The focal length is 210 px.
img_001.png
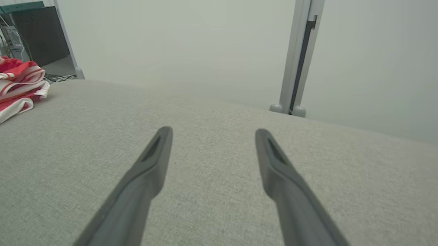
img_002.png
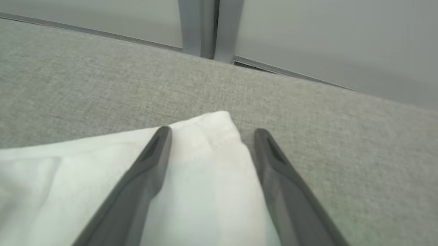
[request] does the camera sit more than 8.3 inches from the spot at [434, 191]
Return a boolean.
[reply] False
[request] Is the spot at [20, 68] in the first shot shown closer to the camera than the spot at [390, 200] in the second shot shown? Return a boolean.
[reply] False
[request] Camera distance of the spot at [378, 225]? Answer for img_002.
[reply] About 4 inches
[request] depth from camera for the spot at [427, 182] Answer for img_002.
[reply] About 4 inches
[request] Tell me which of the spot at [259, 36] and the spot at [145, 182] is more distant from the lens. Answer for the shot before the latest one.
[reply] The spot at [259, 36]
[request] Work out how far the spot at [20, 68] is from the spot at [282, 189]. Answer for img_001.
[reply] About 21 inches
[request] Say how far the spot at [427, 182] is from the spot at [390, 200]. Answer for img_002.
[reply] About 1 inch
